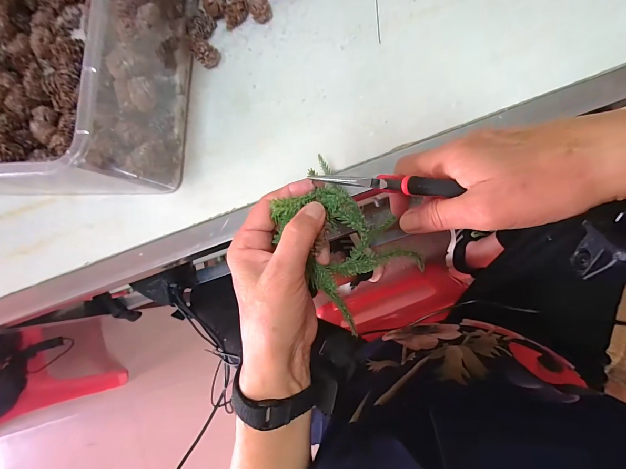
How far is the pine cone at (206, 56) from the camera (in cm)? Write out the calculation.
Endpoints: (190, 41), (217, 65)
True span ≈ 4.0 cm
Apparent span = sqrt((217 - 190)^2 + (65 - 41)^2) = 36 px
Focal length ≈ 320 px
Depth = focal length * true span / apparent span = 320 * 4.0 / 36 = 35.6 cm
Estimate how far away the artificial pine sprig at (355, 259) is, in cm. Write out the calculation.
Endpoints: (270, 204), (423, 266)
True span ≈ 12.4 cm
Apparent span = sqrt((423 - 270)^2 + (266 - 204)^2) = 165 px
Depth = focal length * true span / apparent span = 320 * 12.4 / 165 = 24.0 cm
